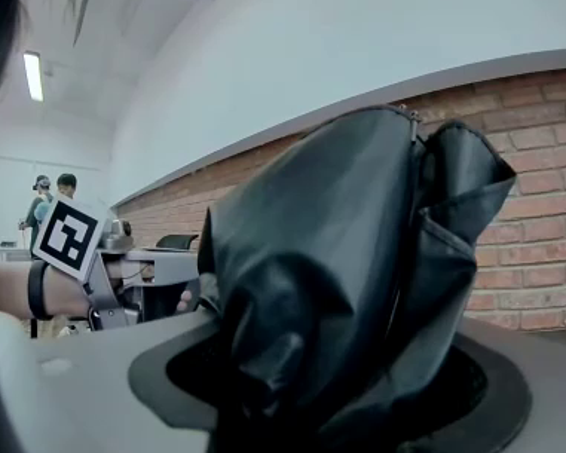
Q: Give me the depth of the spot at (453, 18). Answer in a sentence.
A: It's 289 millimeters away.
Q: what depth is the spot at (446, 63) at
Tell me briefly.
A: Around 330 millimeters.
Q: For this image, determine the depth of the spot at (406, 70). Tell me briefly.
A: Estimated at 397 millimeters.
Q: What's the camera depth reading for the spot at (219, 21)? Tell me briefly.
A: Roughly 1041 millimeters.
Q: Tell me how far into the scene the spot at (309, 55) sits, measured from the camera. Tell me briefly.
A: Close to 590 millimeters.
